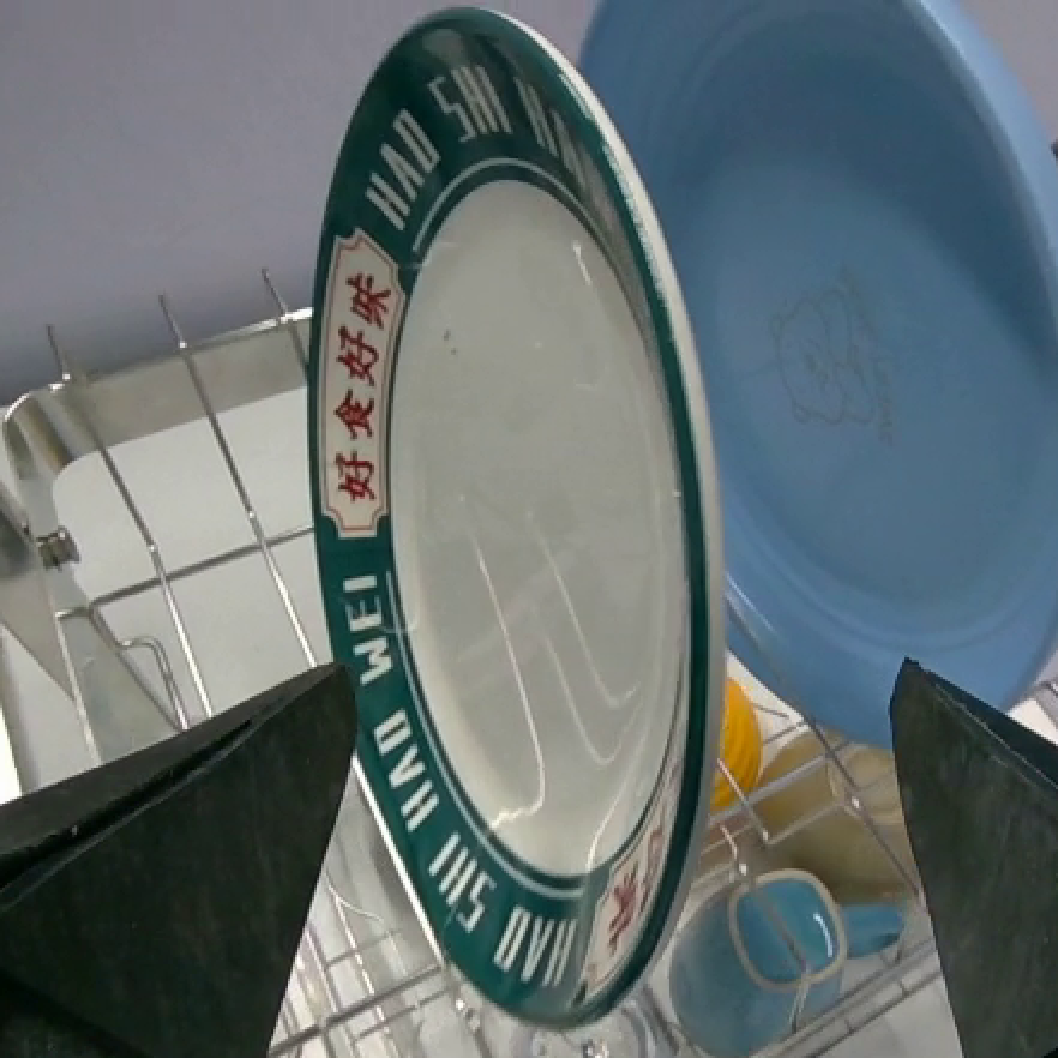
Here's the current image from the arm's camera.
Ignoring left and right, is the blue cup up or down from the blue plate at (x=855, y=181) in the picture?
Answer: down
For the blue cup to end up horizontally centred in the image, which way sideways does it need to move?
Answer: left
Right or left? Which way must the blue plate at (x=855, y=181) be moved for it to appear horizontally centred in the photo?
Answer: left
